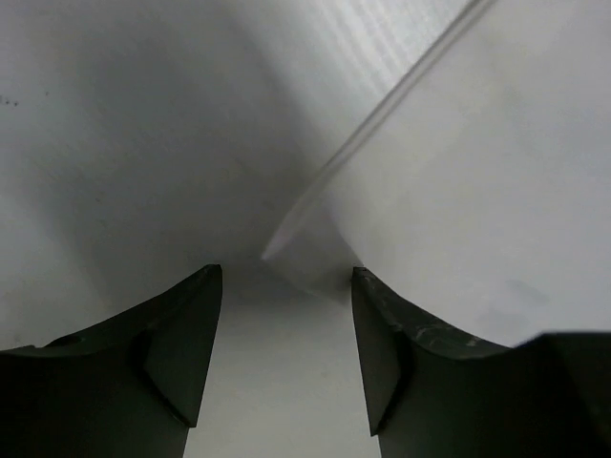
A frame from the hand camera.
### Depth order question: does point 291,63 come after point 115,356 going away from the camera? Reply YES or NO.
YES

### Of point 369,54 and point 241,309, which is a longer way from the camera?
point 241,309

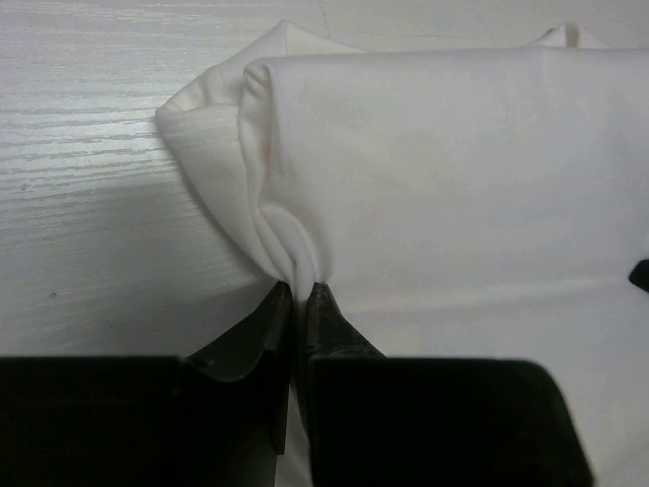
### Depth order question: does point 634,456 come after point 157,51 going away from the camera? Reply YES or NO.
YES

### Of point 613,380 and point 37,292, which is a longer way from the camera?
point 613,380

